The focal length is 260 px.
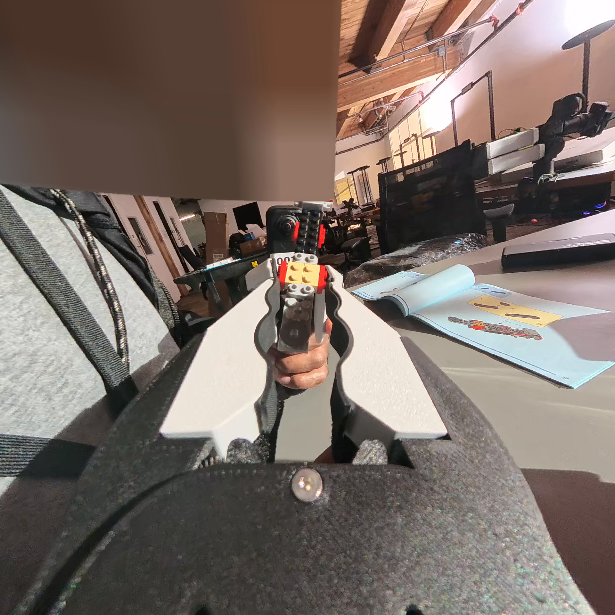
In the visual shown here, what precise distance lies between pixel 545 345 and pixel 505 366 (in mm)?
48

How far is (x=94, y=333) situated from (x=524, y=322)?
39.4cm

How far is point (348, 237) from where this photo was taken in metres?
3.50

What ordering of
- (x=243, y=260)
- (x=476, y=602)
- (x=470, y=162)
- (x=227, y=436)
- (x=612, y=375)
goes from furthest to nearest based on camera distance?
1. (x=243, y=260)
2. (x=470, y=162)
3. (x=612, y=375)
4. (x=227, y=436)
5. (x=476, y=602)

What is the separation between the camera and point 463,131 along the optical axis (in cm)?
411.9

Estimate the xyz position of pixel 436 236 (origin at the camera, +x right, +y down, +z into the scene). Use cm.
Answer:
(64.6, -35.7, 129.7)

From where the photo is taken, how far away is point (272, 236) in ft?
0.95

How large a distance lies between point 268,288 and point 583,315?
1.104 ft

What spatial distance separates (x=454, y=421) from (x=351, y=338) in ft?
0.13

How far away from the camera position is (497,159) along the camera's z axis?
102.4cm

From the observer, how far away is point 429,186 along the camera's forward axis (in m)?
1.29

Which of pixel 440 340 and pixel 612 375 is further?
pixel 440 340

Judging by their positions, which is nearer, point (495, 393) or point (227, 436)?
point (227, 436)

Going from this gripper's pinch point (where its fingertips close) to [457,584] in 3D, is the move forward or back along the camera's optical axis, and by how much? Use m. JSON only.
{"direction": "back", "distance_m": 0.113}

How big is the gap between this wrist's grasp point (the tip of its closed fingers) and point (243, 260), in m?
1.80

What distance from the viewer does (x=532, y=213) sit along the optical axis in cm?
104.3

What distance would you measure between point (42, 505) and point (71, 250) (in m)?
0.15

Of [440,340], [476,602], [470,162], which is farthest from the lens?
[470,162]

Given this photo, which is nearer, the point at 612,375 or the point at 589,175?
the point at 612,375

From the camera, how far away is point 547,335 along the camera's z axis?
256 mm

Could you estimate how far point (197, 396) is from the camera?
0.07 meters

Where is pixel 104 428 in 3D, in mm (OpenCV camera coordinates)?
(-116, 69, 147)

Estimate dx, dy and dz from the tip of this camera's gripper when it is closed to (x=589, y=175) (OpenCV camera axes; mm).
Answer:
(942, -425, 708)

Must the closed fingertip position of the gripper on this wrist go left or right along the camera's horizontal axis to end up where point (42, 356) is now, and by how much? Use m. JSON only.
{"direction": "left", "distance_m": 0.133}

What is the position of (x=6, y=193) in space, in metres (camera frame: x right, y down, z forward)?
(-0.174, -0.066, 0.149)

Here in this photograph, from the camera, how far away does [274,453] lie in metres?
0.23

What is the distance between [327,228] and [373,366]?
3.55 m
